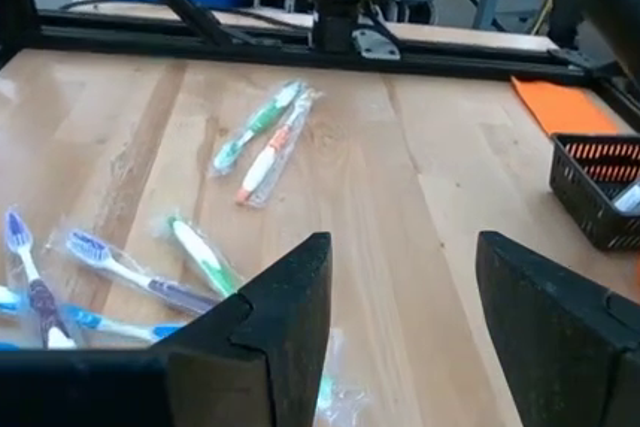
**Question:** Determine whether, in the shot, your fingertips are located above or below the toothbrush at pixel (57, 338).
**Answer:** above

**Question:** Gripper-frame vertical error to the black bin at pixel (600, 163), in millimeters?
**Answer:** 103 mm down

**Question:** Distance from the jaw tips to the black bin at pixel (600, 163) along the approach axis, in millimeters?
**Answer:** about 338 mm

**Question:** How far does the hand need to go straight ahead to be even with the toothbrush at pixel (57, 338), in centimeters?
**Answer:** about 10.7 cm

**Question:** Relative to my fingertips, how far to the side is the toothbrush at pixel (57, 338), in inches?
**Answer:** 6.6 in to the left

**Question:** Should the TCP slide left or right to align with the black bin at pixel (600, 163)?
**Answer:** right

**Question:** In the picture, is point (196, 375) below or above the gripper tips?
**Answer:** below

